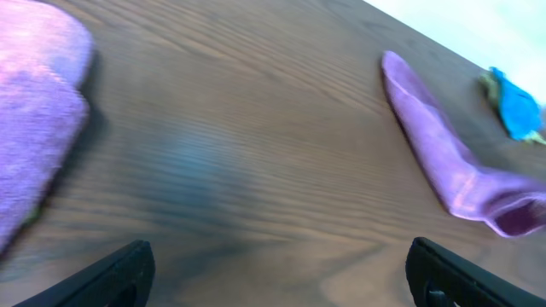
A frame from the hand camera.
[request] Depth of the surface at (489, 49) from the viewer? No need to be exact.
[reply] roughly 80 cm
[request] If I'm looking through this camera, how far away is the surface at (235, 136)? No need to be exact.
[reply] roughly 25 cm
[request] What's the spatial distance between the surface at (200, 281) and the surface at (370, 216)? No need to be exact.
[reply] roughly 18 cm
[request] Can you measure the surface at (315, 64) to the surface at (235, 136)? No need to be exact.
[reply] roughly 19 cm
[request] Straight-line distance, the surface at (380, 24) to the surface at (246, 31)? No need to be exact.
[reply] roughly 37 cm
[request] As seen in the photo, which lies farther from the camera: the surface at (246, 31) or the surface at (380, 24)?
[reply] the surface at (380, 24)
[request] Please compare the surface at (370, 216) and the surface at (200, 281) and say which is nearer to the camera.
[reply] the surface at (200, 281)
